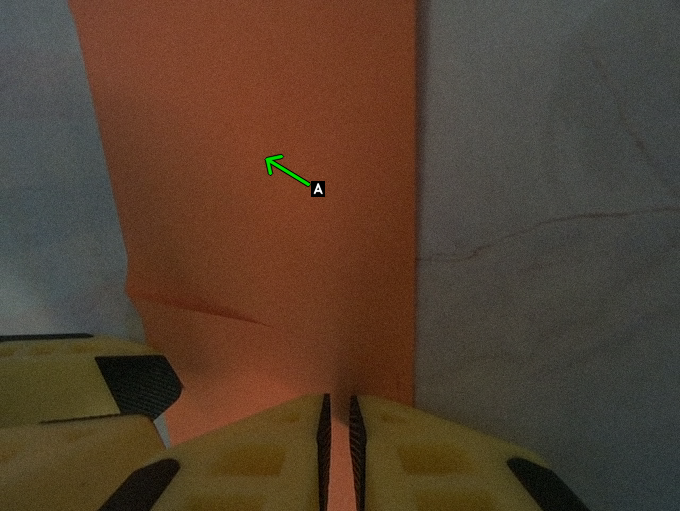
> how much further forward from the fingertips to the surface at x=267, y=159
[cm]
~1.8 cm
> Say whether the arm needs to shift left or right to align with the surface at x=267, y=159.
left
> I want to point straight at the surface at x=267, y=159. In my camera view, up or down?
up
